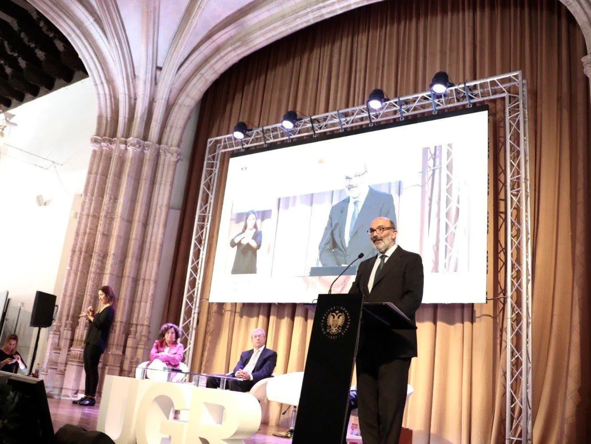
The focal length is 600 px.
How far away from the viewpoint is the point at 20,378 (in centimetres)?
282

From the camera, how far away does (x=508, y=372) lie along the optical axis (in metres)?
5.67

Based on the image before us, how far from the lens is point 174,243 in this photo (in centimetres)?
923

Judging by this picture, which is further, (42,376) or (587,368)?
(42,376)

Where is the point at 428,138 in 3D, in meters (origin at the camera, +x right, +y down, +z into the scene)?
(1.50, -0.94, 6.72)

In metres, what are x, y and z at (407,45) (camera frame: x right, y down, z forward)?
(1.44, -2.28, 7.72)

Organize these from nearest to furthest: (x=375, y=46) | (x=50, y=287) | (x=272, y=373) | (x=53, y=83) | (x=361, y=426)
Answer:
(x=361, y=426) < (x=272, y=373) < (x=375, y=46) < (x=50, y=287) < (x=53, y=83)

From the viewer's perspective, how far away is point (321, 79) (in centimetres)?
842

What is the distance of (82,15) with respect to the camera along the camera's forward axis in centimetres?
878

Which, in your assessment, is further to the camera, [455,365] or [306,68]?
[306,68]

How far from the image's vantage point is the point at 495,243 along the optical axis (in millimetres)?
6291

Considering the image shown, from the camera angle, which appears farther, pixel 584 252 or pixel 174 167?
pixel 174 167

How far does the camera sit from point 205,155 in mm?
9248

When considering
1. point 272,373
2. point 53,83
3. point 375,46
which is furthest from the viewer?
point 53,83

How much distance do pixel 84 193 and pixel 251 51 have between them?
10.7ft

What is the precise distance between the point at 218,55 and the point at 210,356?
174 inches

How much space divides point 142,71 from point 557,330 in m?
6.72

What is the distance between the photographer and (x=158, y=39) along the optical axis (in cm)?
894

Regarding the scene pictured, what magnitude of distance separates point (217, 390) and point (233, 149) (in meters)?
6.26

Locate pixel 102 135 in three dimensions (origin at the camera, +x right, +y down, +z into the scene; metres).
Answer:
(-2.96, -1.32, 9.11)

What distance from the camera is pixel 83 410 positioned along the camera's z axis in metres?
5.61

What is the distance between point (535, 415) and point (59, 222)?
792 cm

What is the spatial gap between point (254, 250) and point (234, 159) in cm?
147
